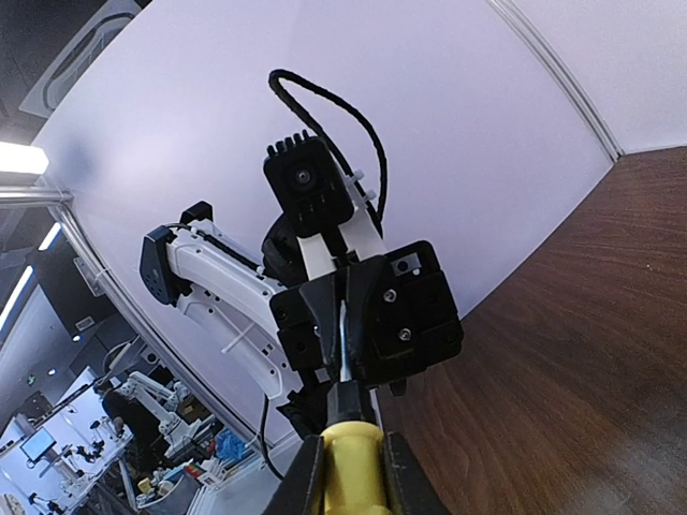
Find out if pixel column 194, row 162 is farther than 56 in from the camera
Reply YES or NO. NO
What's the distance between pixel column 376, row 232 and pixel column 572, row 197? Use a full sentence. The 3D distance between pixel column 376, row 232 and pixel column 572, row 197 comes to 27.0 in.
Of pixel column 376, row 232 and pixel column 572, row 197, which is a longer way from the camera? Use a full sentence. Comparing pixel column 572, row 197 and pixel column 376, row 232, the more distant object is pixel column 572, row 197.
Could you estimate how far pixel column 607, row 86 is from the camera? Use a full sentence. Pixel column 607, row 86 has a depth from the camera of 21.8 in.
From pixel column 139, row 438, how far is pixel column 607, row 86? Use a full sentence. The real-world distance between pixel column 139, row 438 and pixel column 607, row 86 is approximately 159.0 in.
Work out how far pixel column 598, row 25 is from the camera's viewpoint. Use a full sentence. The camera sees pixel column 598, row 25 at a depth of 18.1 in.
Does the gap between the lens and pixel column 139, row 438 exceed 220 in? Reply YES or NO. NO
I'd like the distance from the camera to pixel column 617, row 240. Use a full sentence. From the viewpoint of this photo, pixel column 617, row 240 is 16.9 in away.
